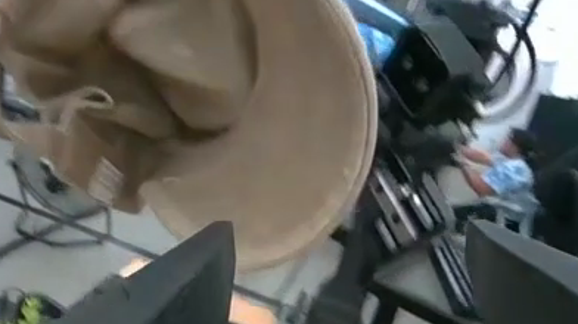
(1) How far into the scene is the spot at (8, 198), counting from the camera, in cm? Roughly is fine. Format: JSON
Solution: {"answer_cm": 291}
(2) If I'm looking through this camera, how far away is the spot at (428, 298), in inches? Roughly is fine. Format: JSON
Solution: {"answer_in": 41}
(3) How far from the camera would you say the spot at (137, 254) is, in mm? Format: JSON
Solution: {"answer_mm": 2763}
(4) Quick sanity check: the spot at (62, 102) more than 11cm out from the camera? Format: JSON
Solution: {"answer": true}
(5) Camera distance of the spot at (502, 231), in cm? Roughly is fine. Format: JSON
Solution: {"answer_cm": 9}
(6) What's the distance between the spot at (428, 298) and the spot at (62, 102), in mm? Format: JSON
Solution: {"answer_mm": 969}
